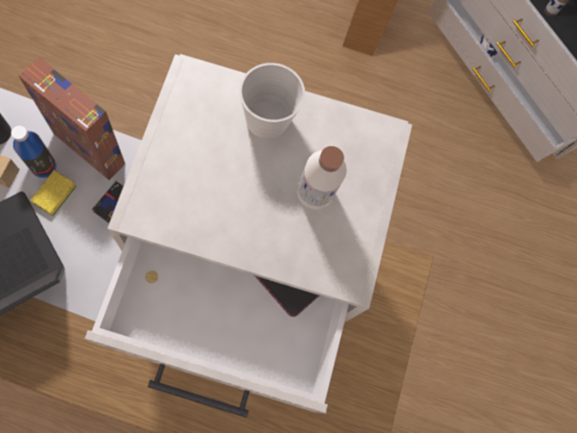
Which object lies further away from the lens, the sponge @ (53, 192) or the box @ (74, 118)? Reply in plain English.
the sponge
Could you tell me how far apart pixel (181, 224) and the bottle @ (33, 152) really are? Reply in plain English.
Around 0.62 metres, point to point.
Can you estimate how far the sponge @ (53, 192) is from pixel (198, 4)? Reply in plain English.
About 1.56 metres apart.
Is pixel (33, 287) nearer to the point the photo was taken from than pixel (181, 224)? (Y/N)
N
What's the distance to pixel (198, 4) from the camera position? Reply in plain English.
Looks like 2.62 metres.
